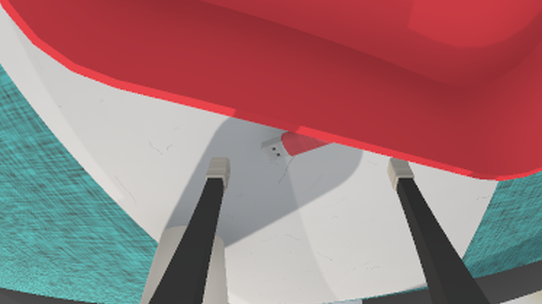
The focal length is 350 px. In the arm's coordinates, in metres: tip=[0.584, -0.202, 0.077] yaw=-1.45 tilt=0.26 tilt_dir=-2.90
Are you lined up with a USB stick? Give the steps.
USB stick: pixel (290, 145)
Going straight down, the gripper lands at: (308, 148)
Error right in the image ~ -0.009 m
Error up in the image ~ 0.002 m
Image right, in the arm's axes = (cos(yaw), sin(yaw)) = (cos(-1.45), sin(-1.45)) = (0.121, -0.993)
Image up, in the arm's axes = (-sin(yaw), cos(yaw)) = (0.993, 0.121)
Move = error right * image right + error up * image up = -0.009 * (0.121, -0.993) + 0.002 * (0.993, 0.121) = (0.001, 0.009) m
Goal = tip + move = (0.584, -0.202) + (0.001, 0.009) = (0.585, -0.193) m
Length of the move = sqrt(0.001**2 + 0.009**2) = 0.009 m
Lined up (within 0.02 m)? 0.009 < 0.02, so yes
